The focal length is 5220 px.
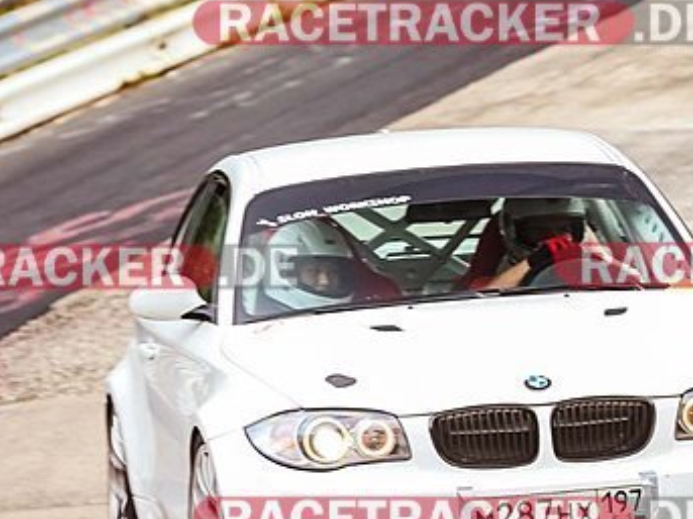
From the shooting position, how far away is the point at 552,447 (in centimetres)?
1547

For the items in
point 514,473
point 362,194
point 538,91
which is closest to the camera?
point 514,473

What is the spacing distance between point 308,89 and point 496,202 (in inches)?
756

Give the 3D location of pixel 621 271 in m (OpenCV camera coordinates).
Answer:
(0.95, 0.04, 18.08)

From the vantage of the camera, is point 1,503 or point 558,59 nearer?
point 1,503

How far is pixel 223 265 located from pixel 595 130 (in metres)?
15.6

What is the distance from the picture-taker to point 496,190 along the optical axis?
1831 cm

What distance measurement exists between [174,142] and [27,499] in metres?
12.5

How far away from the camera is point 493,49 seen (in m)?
38.5

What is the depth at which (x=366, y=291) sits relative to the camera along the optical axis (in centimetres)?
1764

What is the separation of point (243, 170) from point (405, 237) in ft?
4.37

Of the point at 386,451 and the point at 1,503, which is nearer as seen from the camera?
the point at 386,451

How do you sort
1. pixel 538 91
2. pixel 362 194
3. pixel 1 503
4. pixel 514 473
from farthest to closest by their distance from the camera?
pixel 538 91 → pixel 1 503 → pixel 362 194 → pixel 514 473

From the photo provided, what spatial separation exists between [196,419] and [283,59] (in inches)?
895

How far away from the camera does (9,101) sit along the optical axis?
3773 centimetres

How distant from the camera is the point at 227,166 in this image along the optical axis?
19799 millimetres

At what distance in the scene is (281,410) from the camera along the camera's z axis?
51.8 ft

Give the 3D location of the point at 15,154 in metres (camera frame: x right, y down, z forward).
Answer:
(-2.32, -0.73, 36.59)

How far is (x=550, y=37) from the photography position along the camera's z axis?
3853 centimetres

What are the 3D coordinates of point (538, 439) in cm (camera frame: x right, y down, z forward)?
(57, 53, 1546)

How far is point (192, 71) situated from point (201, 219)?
1922cm

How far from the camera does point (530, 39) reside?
38625 mm

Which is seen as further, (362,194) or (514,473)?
(362,194)
